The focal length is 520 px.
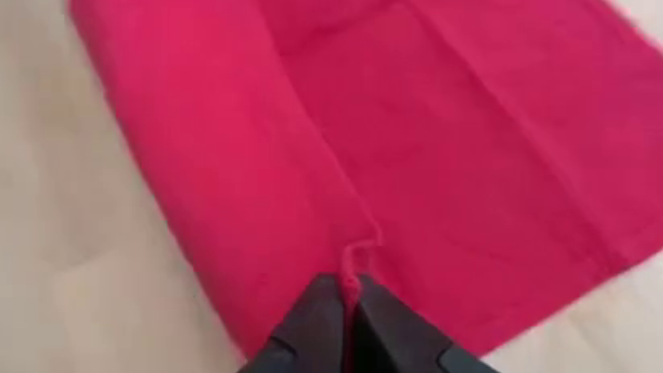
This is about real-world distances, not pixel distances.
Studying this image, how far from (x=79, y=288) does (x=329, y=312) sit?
9.41 inches

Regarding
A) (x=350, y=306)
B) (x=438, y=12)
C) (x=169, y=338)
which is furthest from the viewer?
(x=438, y=12)

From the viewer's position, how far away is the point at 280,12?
0.337 m

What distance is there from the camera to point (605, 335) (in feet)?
0.887

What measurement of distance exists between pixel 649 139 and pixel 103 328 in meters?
0.321

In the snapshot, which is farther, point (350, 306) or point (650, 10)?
point (650, 10)

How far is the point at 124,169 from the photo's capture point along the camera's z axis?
0.304m

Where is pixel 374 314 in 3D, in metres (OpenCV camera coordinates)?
(0.007, 0.021, 0.084)

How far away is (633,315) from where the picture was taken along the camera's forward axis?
0.274 metres

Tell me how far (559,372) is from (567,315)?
29 mm

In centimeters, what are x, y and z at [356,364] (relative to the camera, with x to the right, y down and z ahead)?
(0.4, 3.0, 8.9)

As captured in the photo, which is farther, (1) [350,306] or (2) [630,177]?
(2) [630,177]

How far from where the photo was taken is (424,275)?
0.909ft

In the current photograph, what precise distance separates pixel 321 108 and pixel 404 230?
89 millimetres

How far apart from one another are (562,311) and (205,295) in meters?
0.186

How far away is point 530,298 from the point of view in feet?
0.905

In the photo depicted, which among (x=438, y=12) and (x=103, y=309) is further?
(x=438, y=12)

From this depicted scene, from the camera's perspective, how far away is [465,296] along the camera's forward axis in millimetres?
274

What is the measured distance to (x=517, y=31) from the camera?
33.7cm

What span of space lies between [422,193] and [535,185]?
0.204 ft

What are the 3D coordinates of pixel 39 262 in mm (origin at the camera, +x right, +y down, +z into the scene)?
(-164, 43, 282)

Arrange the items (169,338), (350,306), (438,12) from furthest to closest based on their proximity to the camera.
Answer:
1. (438,12)
2. (169,338)
3. (350,306)

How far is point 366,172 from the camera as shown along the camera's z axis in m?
0.300
